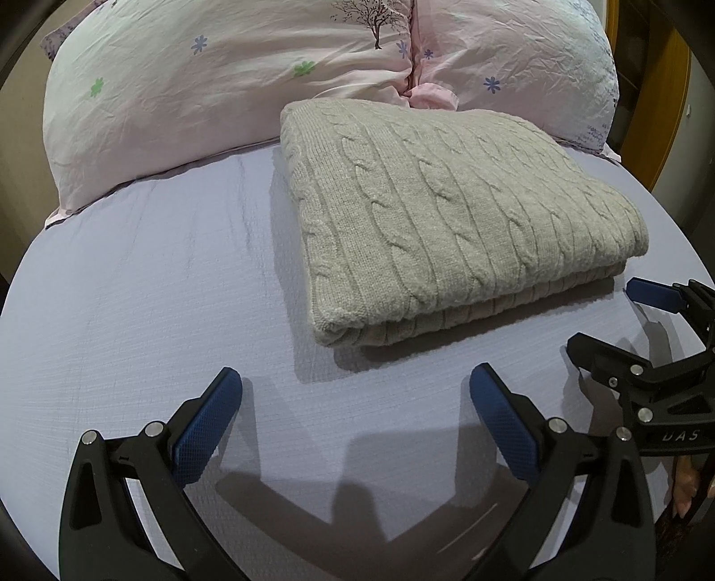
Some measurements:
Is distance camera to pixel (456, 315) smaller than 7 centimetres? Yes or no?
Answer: no
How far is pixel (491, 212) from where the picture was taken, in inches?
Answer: roughly 3.9 inches
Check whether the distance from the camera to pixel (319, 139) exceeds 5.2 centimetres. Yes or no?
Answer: yes
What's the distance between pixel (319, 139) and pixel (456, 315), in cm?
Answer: roughly 9.5 centimetres
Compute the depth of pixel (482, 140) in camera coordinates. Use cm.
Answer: roughly 12.9 centimetres
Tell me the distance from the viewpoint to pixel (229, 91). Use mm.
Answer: roughly 181 millimetres
